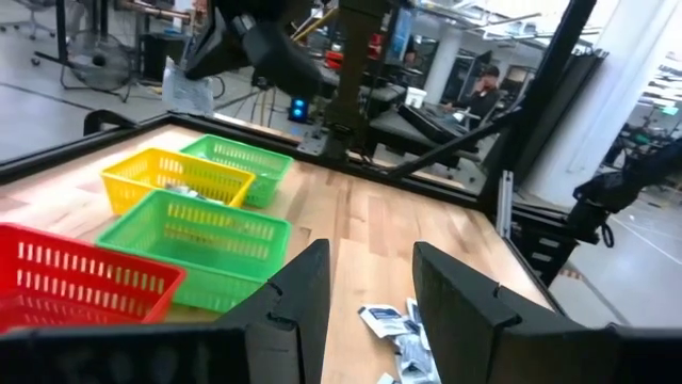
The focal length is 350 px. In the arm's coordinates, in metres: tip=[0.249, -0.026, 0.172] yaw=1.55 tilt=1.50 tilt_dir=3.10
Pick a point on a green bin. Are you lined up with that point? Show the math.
Green bin: pixel (224, 241)
Spot straight below the gripper: below the image
Offset right in the image ≈ -0.105 m
Offset up in the image ≈ 0.255 m
Image right, in the arm's axes = (cos(yaw), sin(yaw)) = (cos(1.55), sin(1.55)) = (0.021, 1.000)
Image up, in the arm's axes = (-sin(yaw), cos(yaw)) = (-1.000, 0.021)
Move = offset right × image right + offset up × image up = -0.105 × (0.021, 1.000) + 0.255 × (-1.000, 0.021) = (-0.257, -0.100) m
New position = tip + move = (0.249, -0.026) + (-0.257, -0.100) = (-0.008, -0.126) m
Distance to move = √((-0.257)² + (-0.100)²) = 0.276 m
Lined up (within 0.02 m)? 0.276 ≥ 0.02, so no
